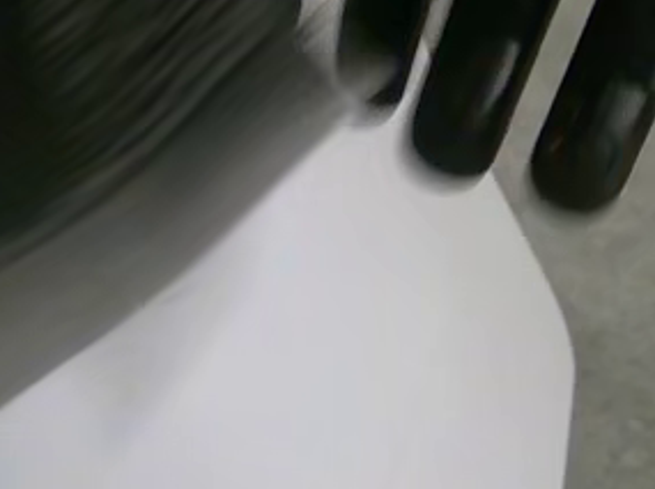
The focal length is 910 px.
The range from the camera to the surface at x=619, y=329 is 625mm.
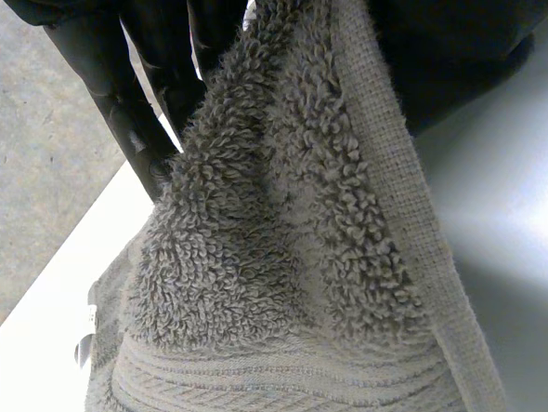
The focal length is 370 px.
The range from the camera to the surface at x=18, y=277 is 622mm.
